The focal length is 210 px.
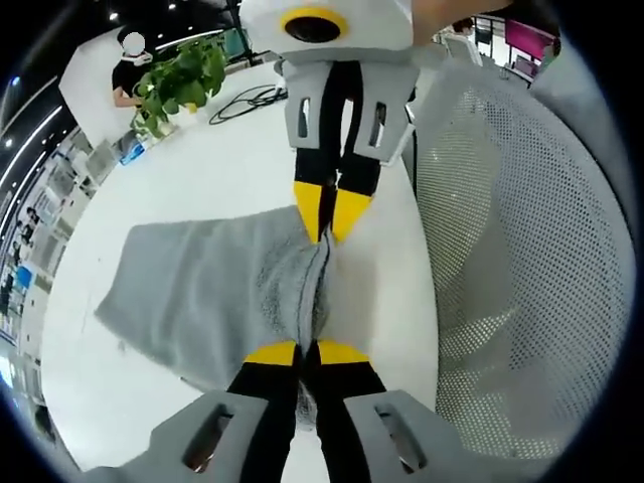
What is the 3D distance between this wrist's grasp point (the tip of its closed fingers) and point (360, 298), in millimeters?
70

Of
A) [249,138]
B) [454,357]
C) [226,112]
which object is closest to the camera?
[454,357]

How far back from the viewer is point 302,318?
0.407 ft

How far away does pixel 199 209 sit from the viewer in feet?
0.929

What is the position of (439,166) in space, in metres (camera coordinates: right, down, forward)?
(0.148, -0.092, 0.210)

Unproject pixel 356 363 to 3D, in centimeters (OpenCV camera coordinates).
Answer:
(1.8, 5.1, 8.0)

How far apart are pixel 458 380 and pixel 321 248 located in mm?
157

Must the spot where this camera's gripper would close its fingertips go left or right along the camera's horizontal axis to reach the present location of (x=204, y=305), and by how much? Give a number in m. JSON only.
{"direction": "left", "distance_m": 0.104}

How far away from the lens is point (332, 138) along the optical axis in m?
0.131

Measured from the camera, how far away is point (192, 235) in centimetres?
22.9

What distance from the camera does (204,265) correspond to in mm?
206

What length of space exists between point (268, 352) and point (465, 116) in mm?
281

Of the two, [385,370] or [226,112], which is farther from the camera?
[226,112]

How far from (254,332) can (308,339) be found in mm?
72

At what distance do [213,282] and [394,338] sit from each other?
176 millimetres

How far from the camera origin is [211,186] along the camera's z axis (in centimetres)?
30.8

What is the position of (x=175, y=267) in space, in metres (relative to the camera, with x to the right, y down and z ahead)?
(-0.162, 0.027, 0.209)

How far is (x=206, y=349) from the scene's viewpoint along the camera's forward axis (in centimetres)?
16.0

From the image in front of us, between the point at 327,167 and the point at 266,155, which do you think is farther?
the point at 266,155

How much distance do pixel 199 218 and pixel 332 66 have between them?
0.258 m

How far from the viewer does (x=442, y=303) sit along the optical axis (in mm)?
161

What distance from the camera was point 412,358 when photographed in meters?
0.143

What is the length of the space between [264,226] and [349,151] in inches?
5.07

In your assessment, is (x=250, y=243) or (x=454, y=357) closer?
(x=454, y=357)

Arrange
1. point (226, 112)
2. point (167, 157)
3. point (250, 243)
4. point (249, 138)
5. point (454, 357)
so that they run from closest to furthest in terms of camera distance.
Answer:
point (454, 357) < point (250, 243) < point (249, 138) < point (167, 157) < point (226, 112)

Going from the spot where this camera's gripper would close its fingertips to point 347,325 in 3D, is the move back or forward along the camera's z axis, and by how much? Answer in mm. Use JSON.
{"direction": "forward", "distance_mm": 44}

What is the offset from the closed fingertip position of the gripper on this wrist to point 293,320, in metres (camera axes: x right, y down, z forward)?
(-0.011, -0.003, 0.003)
